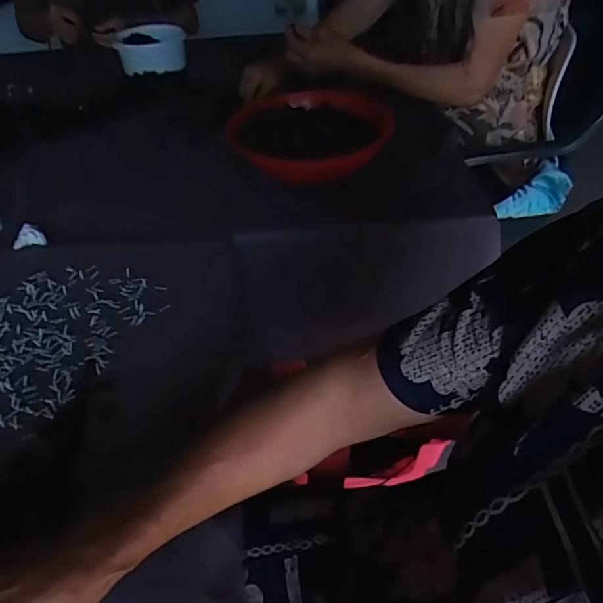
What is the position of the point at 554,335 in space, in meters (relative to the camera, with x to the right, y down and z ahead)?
(0.134, 0.018, 0.273)

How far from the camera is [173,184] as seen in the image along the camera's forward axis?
878 millimetres

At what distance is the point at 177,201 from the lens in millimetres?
920

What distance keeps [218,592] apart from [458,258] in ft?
1.74

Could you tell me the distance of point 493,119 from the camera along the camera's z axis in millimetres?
891

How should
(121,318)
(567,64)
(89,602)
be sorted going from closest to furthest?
1. (89,602)
2. (121,318)
3. (567,64)

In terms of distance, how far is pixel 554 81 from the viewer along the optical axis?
0.87 m

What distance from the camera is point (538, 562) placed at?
9.82 inches

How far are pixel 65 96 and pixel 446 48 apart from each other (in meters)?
0.75

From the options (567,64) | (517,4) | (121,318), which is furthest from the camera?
(567,64)

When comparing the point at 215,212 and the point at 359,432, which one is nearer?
the point at 359,432

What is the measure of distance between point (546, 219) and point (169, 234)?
0.73 meters

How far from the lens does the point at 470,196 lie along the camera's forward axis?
0.98 metres

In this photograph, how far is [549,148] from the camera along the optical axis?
865 millimetres

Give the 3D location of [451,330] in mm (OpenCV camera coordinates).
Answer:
(95, 18, 328)

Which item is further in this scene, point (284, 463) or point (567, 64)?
point (567, 64)

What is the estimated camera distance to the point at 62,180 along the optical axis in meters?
0.89

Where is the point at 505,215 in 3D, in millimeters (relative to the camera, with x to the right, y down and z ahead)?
(395, -166, 996)

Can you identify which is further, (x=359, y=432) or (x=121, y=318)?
(x=121, y=318)

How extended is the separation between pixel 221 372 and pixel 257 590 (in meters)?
0.21

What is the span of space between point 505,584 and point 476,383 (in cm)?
11.2

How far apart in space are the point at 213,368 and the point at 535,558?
14.71 inches

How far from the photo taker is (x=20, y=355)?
1.787 feet
